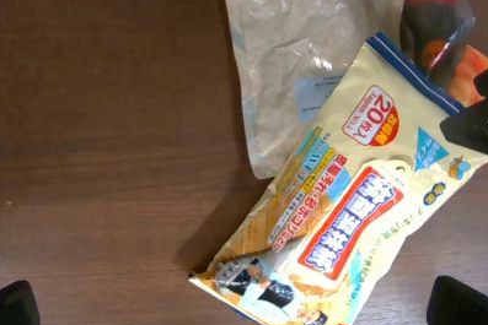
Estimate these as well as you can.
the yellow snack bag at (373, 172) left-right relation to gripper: right
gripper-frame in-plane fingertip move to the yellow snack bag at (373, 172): right by 94 millimetres / down by 56 millimetres
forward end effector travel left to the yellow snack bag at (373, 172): 172 millimetres
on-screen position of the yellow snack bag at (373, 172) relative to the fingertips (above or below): above
